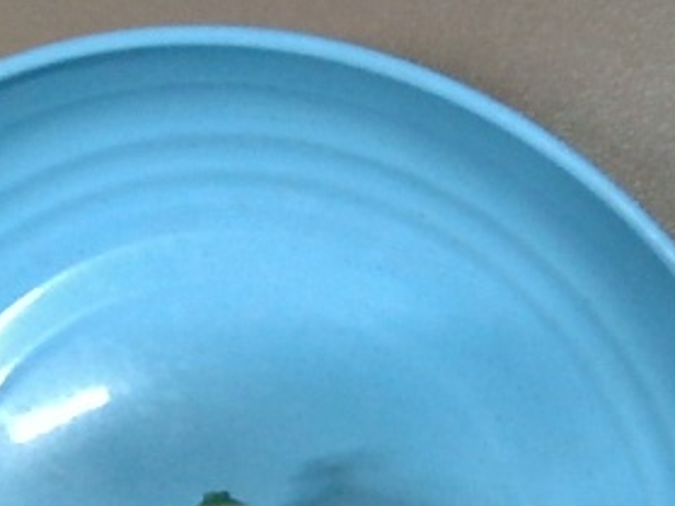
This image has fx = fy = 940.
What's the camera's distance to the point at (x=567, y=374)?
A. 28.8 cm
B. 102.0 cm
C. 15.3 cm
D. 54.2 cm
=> C
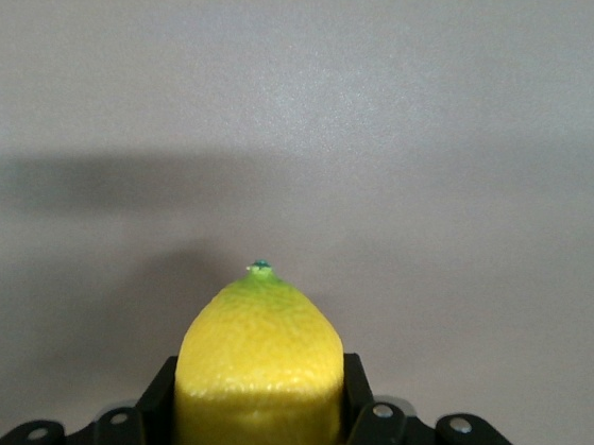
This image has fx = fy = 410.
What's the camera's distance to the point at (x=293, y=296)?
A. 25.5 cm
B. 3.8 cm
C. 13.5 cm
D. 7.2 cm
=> C
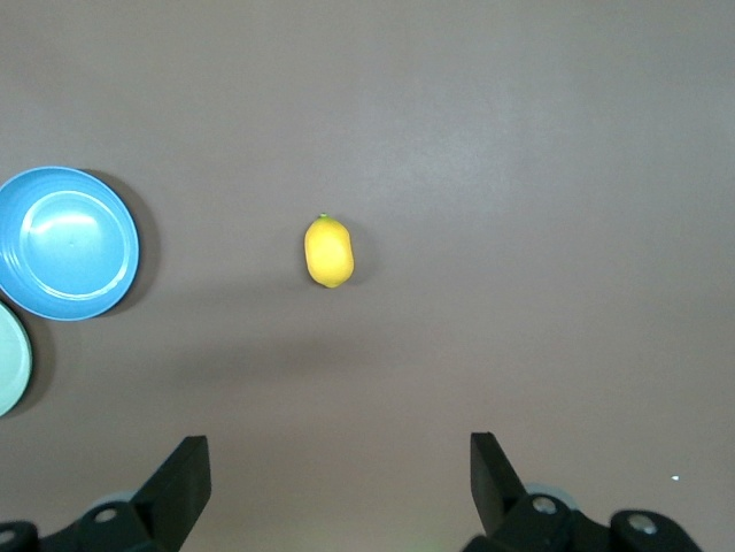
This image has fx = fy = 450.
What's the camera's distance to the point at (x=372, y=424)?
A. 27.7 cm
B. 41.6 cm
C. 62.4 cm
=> C
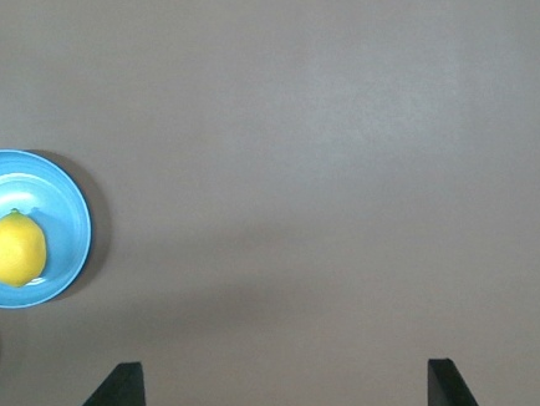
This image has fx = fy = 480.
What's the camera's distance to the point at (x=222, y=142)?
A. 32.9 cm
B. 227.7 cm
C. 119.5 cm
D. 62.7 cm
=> D
